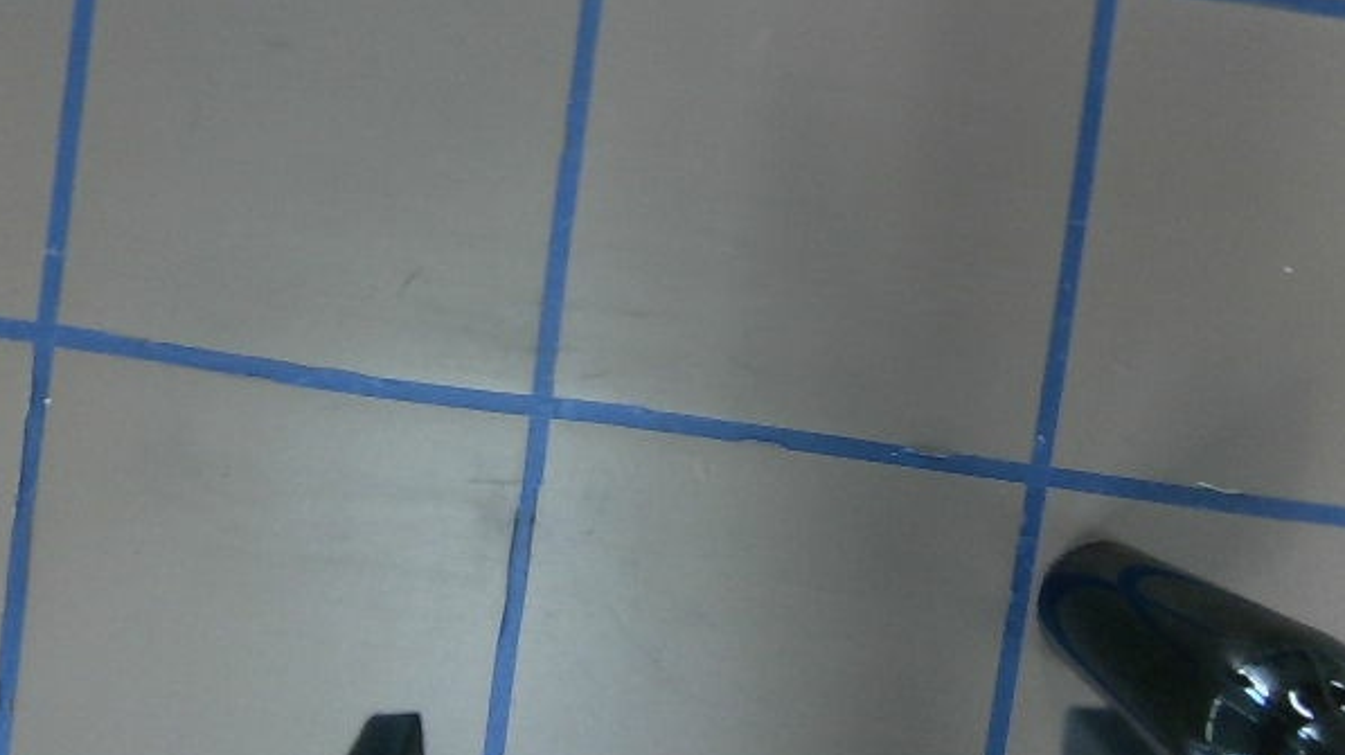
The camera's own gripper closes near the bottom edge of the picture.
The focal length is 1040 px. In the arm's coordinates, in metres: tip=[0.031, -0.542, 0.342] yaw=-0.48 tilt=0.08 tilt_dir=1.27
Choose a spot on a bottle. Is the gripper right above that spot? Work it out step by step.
Bottle: pixel (1251, 699)
Going straight down, the gripper lands at: (691, 459)
Error right in the picture ≈ 0.181 m
Error up in the picture ≈ -0.062 m
Picture right, in the arm's axes = (cos(yaw), sin(yaw)) = (cos(-0.48), sin(-0.48)) = (0.887, -0.462)
Picture up, in the arm's axes = (-sin(yaw), cos(yaw)) = (0.462, 0.887)
Move = error right × picture right + error up × picture up = 0.181 × (0.887, -0.462) + (-0.062) × (0.462, 0.887) = (0.132, -0.139) m
Target = tip + move = (0.031, -0.542) + (0.132, -0.139) = (0.163, -0.681) m
Distance to move = √(0.132² + (-0.139)²) = 0.192 m
Lined up (within 0.02 m)? 0.192 ≥ 0.02, so no
